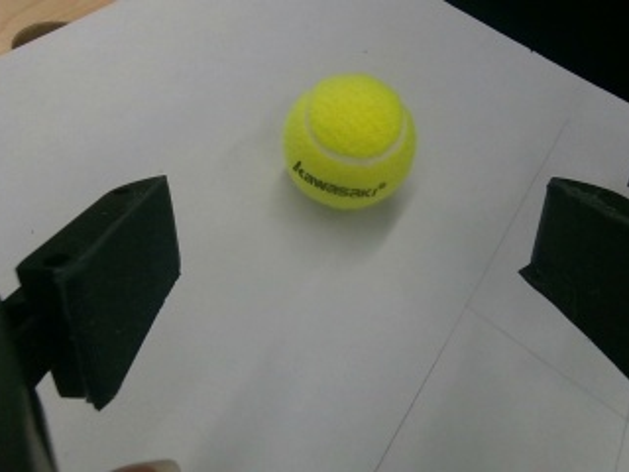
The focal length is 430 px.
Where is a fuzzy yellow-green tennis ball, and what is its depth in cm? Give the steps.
Pixel: (350, 128)
Endpoints: (349, 75), (349, 209)
Size in the image = 209 − 75 = 134 px
Real size ≈ 6.3 cm
Depth = focal length × real size / size in the image = 430 × 6.3 / 134 = 20.2 cm
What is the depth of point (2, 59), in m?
0.25
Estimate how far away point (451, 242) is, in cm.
24.2
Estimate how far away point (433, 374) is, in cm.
20.1
